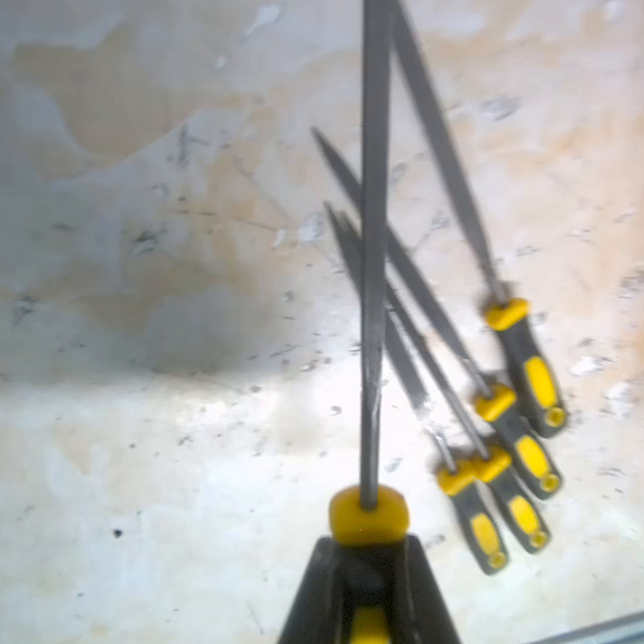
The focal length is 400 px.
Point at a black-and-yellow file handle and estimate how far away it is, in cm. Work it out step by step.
Position in the image: (535, 383)
Edge pixels: (504, 305), (555, 434)
Span in pixels = sqrt((555 - 504)^2 + (434 - 305)^2) = 139 px
Real span: about 6.0 cm
Depth = focal length * real span / span in pixels = 400 * 6.0 / 139 = 17.3 cm
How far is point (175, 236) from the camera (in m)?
0.12
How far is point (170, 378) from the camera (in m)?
0.14
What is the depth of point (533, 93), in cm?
14.5
